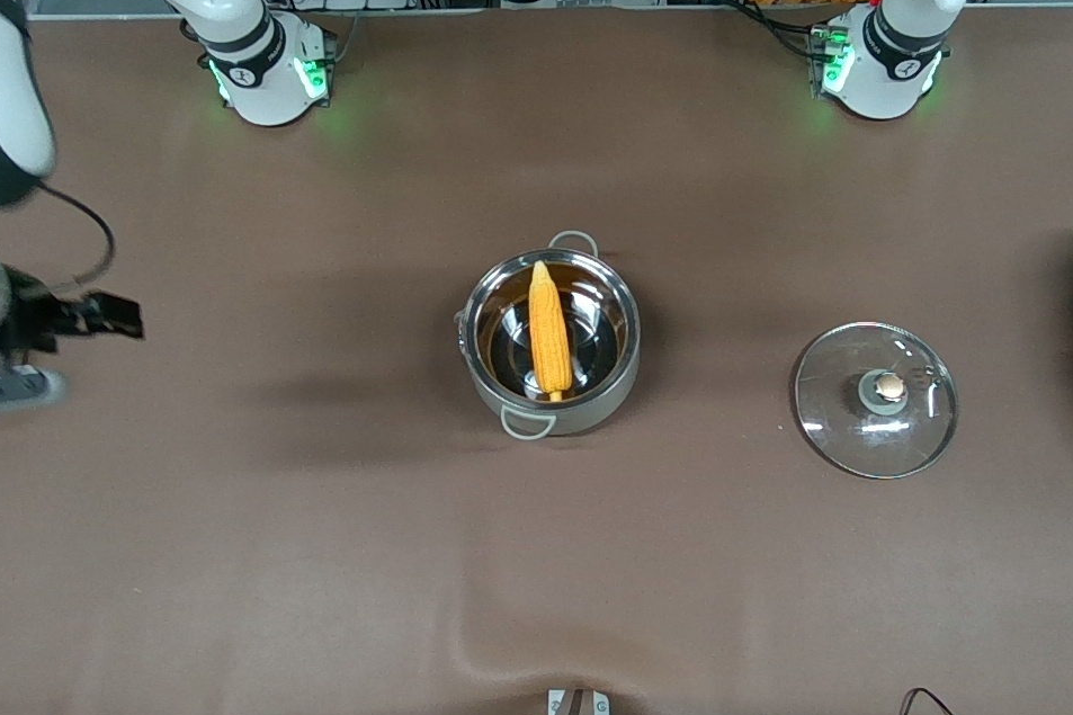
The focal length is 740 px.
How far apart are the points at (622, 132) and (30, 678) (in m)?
1.163
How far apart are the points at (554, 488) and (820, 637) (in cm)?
40.5
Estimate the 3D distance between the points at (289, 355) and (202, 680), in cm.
46.1
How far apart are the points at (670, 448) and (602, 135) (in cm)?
53.9
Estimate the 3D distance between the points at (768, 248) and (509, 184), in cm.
43.4
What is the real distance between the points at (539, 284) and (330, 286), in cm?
37.1
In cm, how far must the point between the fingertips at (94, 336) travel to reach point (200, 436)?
35.5
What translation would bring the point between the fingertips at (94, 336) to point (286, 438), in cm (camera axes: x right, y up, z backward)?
7.9, -14.3, -31.7
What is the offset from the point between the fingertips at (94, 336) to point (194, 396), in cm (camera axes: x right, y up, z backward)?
-7.3, -8.4, -34.9
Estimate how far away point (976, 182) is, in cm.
121.2
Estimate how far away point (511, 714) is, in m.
0.948
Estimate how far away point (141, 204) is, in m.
1.230
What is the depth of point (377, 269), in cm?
118.9
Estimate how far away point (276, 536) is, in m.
1.042
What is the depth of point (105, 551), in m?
1.038
